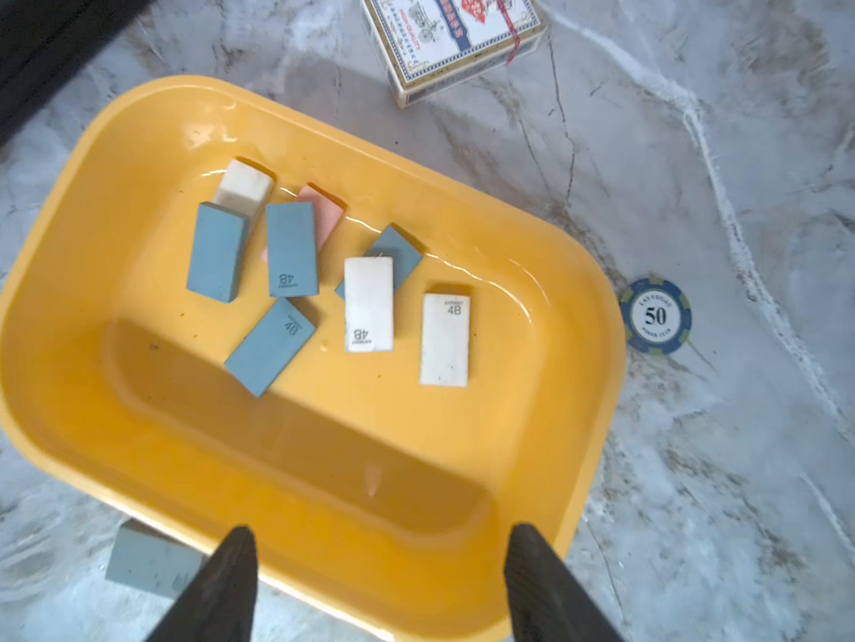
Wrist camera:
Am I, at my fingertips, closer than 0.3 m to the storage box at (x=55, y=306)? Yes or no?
yes

